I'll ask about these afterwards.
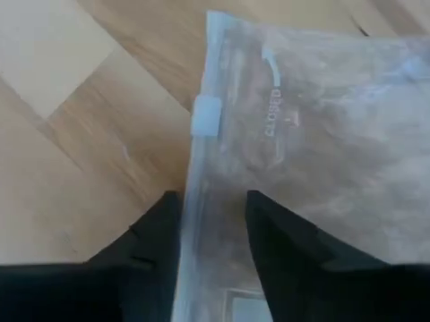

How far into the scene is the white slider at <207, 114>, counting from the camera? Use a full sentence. Looking through the camera, the white slider at <207, 114> is about 103 millimeters away.
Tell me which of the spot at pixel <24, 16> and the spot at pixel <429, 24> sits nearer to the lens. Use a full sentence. Measured from the camera, the closer of the spot at pixel <24, 16> and the spot at pixel <429, 24> is the spot at pixel <24, 16>.
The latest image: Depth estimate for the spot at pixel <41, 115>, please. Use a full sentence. The camera sees the spot at pixel <41, 115> at a depth of 95 millimeters.
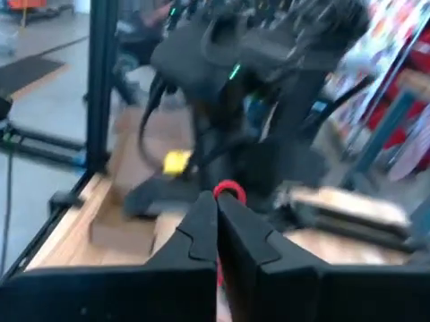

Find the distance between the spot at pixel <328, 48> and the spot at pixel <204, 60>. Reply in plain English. Straight-line distance, the spot at pixel <328, 48> to the spot at pixel <204, 60>: 109 millimeters.
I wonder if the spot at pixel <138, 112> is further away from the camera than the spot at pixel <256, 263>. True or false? true
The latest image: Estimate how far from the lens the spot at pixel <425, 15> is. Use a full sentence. Measured from the camera, the spot at pixel <425, 15> is 2279 millimeters away.
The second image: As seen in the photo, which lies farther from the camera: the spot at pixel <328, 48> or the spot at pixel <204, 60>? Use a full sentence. From the camera's viewpoint, the farther of the spot at pixel <328, 48> and the spot at pixel <204, 60> is the spot at pixel <328, 48>.
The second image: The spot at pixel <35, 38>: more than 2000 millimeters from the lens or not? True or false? true
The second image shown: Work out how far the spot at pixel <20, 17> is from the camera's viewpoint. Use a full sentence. The estimated depth of the spot at pixel <20, 17> from the camera is 3813 millimeters.
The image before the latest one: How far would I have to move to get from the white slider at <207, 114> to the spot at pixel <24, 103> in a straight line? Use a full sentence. The vector from the white slider at <207, 114> to the spot at pixel <24, 103> has a length of 63 millimeters.
